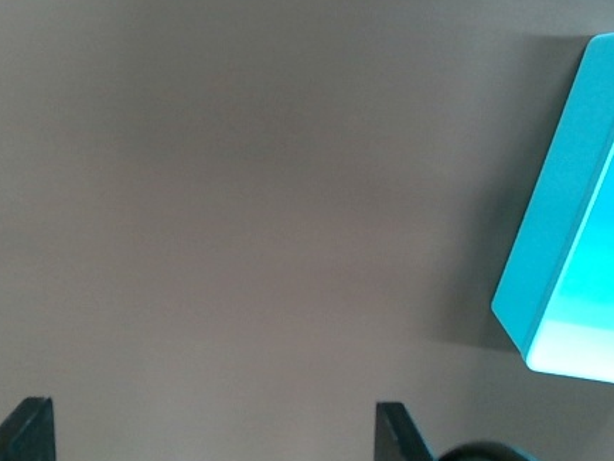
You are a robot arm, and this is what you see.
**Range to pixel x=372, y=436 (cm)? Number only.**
67.3

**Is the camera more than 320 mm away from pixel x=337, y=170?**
Yes

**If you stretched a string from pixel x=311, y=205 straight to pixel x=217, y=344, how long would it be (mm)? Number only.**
188

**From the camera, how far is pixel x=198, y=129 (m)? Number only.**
0.520

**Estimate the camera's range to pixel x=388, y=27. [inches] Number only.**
20.1

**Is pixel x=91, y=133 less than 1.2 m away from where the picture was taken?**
Yes

